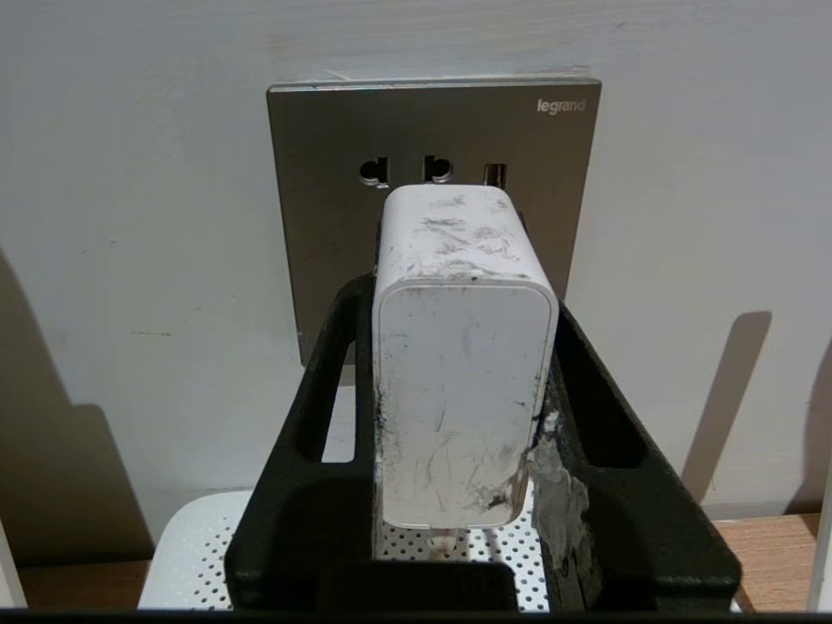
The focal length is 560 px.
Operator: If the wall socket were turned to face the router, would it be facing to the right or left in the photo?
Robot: Left.
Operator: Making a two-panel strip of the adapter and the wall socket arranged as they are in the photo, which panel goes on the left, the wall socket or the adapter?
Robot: The wall socket.
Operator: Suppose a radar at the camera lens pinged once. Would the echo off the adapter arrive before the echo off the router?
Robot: Yes.
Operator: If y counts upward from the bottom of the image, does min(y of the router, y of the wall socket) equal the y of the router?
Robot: Yes.
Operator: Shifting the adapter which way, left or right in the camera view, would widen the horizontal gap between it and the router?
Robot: Right.
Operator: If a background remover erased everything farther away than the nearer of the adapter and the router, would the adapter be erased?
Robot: No.
